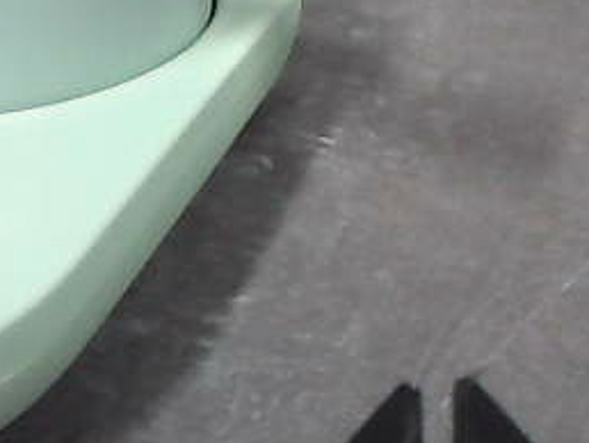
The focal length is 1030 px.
Along the viewing direction, how far away is the spot at pixel (432,14)?
About 488 mm.

Is the spot at pixel (179,300) more distant from the camera than 600 mm? Reply YES or NO.
NO.

Depth of the spot at pixel (405,229) from the viewer?
About 350 mm.

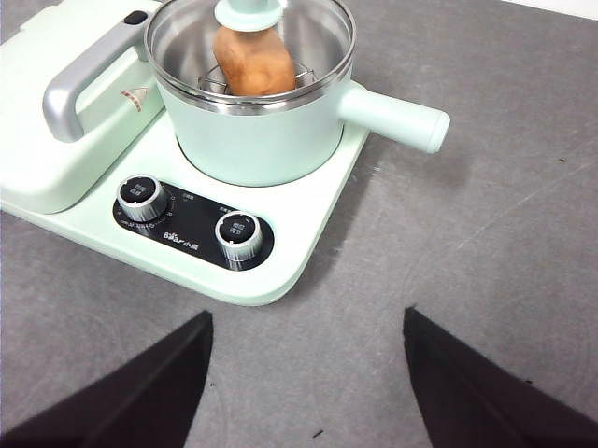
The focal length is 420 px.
Along the viewing direction, how far away is the spot at pixel (74,99)?
About 318 mm.

Is the spot at pixel (506,24) more distant from the camera than 1000 mm? Reply YES or NO.
NO.

Depth of the spot at pixel (212,417) from the viewer?
About 307 mm.

